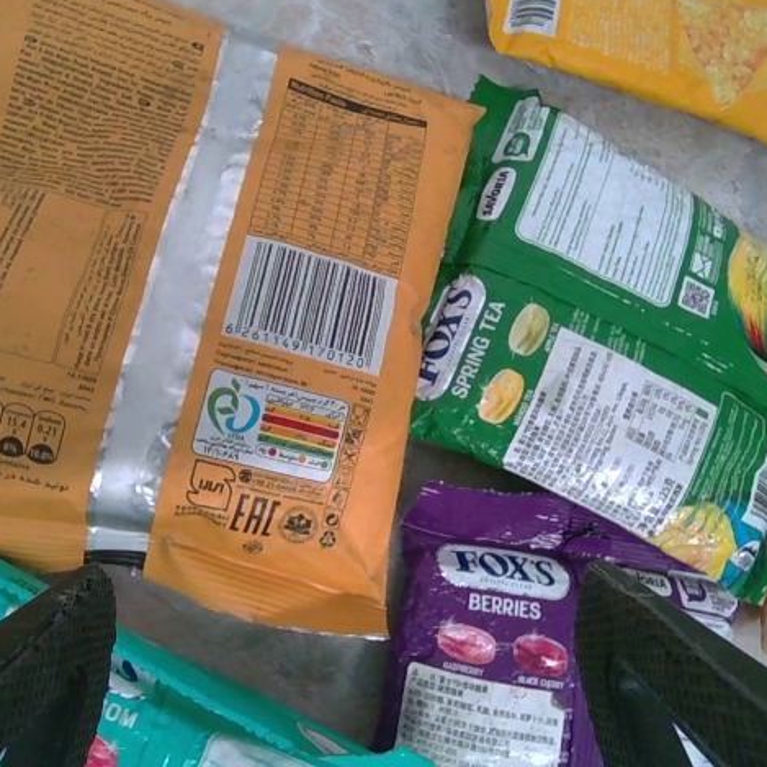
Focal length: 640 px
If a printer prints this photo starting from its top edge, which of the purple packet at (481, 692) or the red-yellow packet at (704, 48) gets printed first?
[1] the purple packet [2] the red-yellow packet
[2] the red-yellow packet
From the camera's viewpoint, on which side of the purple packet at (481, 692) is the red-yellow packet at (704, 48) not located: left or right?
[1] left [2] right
[1] left
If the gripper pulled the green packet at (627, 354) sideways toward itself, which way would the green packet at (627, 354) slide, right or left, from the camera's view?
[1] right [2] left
[2] left
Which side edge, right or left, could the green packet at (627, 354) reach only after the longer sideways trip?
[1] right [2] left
[2] left
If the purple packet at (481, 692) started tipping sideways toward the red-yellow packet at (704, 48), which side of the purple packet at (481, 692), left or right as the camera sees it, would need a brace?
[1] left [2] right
[2] right
